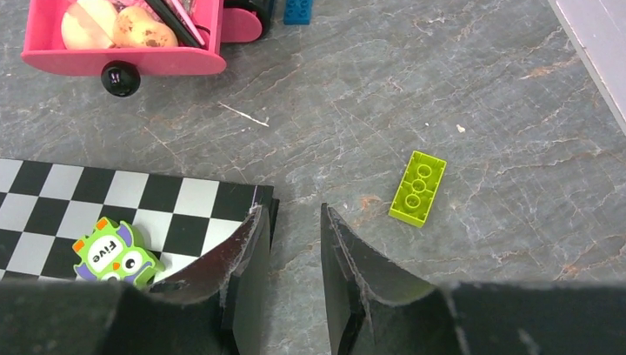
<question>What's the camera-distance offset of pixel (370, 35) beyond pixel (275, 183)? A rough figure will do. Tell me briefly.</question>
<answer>Approximately 7 centimetres.</answer>
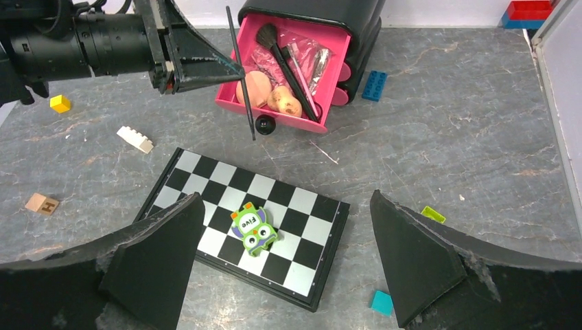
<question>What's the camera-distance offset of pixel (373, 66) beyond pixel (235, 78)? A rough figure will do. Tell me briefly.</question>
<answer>Approximately 24 centimetres.</answer>
